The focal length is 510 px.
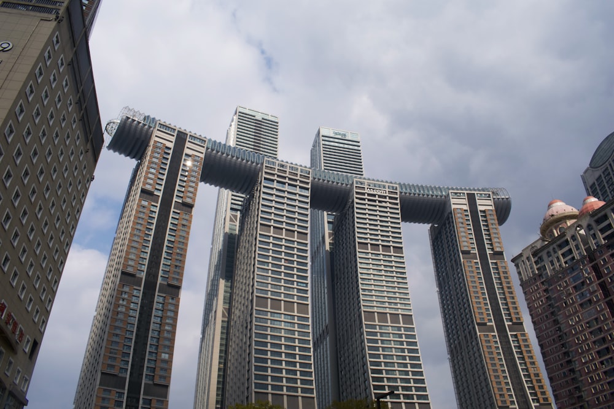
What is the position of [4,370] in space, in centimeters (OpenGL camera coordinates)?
(-3713, -2043, -6216)

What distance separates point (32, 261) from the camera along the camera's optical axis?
226ft

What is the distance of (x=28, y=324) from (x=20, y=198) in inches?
713

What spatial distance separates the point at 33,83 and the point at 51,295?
1262 inches

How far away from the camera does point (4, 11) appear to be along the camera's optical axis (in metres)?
72.0

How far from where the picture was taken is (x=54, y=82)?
7131 cm

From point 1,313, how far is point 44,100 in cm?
2825

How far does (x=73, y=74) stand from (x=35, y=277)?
31.1 m

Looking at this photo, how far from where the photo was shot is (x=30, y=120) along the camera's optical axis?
64.4 metres

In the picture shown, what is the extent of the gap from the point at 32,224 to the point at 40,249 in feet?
17.7

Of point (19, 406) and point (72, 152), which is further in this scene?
point (72, 152)

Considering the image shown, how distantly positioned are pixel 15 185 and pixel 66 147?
1631 centimetres

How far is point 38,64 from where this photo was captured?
66.1 meters

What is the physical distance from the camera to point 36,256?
70125 mm

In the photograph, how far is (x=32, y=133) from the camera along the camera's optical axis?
2564 inches

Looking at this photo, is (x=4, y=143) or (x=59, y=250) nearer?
(x=4, y=143)

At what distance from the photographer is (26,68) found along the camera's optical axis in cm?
6412

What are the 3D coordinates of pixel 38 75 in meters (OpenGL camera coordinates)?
(-35.14, 16.99, -66.38)

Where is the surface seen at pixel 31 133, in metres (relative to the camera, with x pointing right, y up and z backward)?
(-35.23, 9.09, -64.62)

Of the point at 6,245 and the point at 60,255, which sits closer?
the point at 6,245

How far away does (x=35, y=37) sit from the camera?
68438mm
